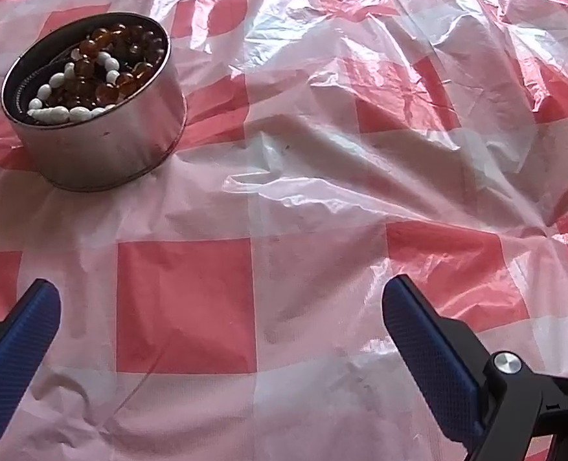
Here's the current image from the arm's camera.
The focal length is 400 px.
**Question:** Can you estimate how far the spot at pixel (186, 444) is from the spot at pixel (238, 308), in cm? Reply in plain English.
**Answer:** Going straight from the spot at pixel (238, 308) to the spot at pixel (186, 444) covers 5.8 centimetres.

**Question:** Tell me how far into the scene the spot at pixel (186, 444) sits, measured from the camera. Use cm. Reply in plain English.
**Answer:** In this image, the depth of the spot at pixel (186, 444) is roughly 13.1 centimetres.

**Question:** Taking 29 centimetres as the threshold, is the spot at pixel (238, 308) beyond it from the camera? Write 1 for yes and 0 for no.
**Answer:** 0

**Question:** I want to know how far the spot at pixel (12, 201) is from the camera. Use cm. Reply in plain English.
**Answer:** From where the picture was taken, the spot at pixel (12, 201) is about 18.0 centimetres away.

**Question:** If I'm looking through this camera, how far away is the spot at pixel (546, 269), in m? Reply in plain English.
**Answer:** Looking through the camera, the spot at pixel (546, 269) is about 0.166 metres away.

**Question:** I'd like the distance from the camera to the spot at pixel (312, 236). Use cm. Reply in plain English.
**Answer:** The spot at pixel (312, 236) sits 16.6 centimetres from the camera.

